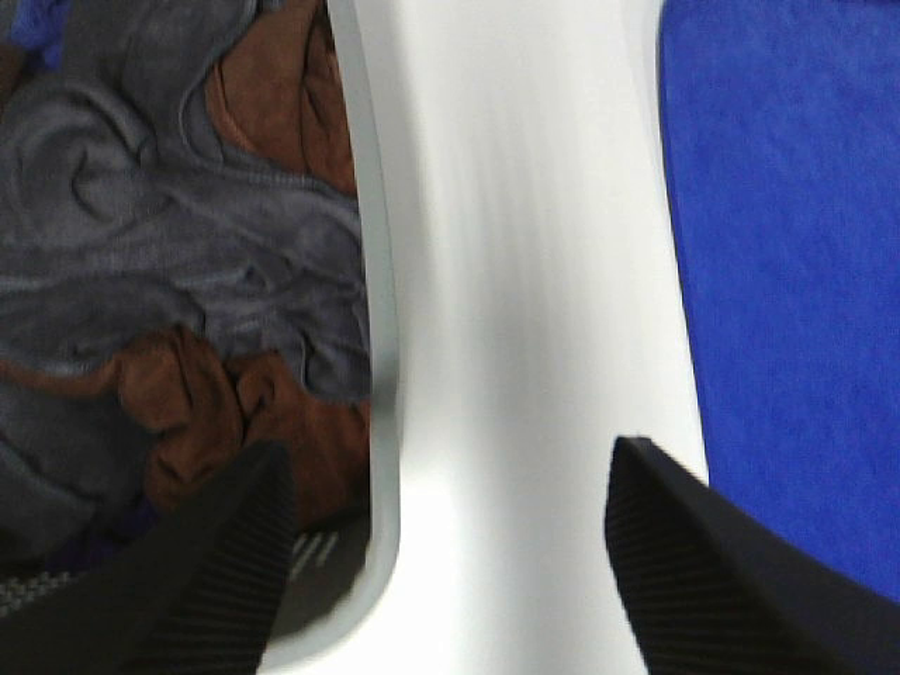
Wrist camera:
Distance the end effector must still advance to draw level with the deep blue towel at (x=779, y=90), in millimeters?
353 millimeters forward.
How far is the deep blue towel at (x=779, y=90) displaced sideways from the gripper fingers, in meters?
0.213 meters right.
